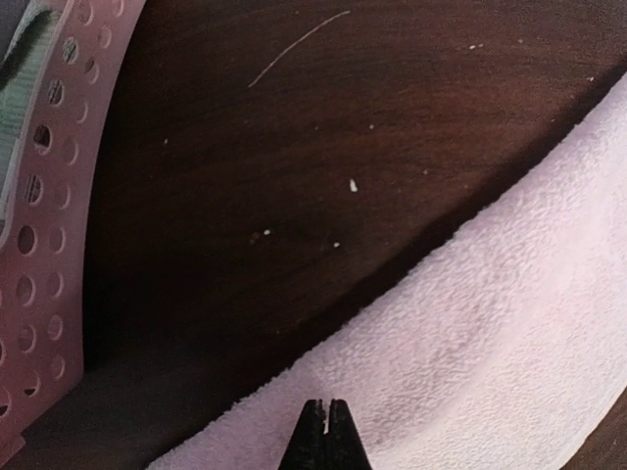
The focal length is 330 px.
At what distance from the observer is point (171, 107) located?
0.110 m

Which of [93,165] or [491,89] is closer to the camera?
[93,165]

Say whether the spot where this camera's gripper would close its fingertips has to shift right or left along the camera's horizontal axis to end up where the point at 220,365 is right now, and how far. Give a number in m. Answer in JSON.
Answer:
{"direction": "left", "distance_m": 0.038}

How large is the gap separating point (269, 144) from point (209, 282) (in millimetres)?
54

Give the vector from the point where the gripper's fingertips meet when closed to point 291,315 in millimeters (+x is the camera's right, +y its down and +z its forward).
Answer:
(-12, -28, 21)

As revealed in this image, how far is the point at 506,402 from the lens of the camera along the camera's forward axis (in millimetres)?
116

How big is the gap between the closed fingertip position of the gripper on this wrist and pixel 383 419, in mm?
28

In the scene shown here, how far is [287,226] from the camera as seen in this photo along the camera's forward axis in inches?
4.49

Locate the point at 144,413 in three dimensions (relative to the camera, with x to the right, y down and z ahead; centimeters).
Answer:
(-7.2, 6.9, 10.9)

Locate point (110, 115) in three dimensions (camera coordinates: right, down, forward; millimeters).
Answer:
(-85, -52, 107)

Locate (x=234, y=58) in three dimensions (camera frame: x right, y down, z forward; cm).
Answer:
(-3.4, -7.3, 11.2)

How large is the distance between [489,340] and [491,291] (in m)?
0.019

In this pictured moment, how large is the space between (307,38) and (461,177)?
0.083 meters

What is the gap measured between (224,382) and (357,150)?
0.323 ft

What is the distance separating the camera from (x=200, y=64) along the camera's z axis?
11.0 centimetres

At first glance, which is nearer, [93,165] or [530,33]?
[93,165]

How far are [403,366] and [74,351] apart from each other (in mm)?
123

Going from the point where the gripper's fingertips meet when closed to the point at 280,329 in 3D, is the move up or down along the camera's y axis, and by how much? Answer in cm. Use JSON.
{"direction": "up", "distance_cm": 2.3}

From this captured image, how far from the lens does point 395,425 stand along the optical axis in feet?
0.356

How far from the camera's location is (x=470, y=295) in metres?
0.113

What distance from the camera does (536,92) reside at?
12.4 centimetres

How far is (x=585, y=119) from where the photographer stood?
0.408ft

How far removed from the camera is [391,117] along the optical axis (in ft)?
0.385

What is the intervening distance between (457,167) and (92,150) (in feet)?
0.456
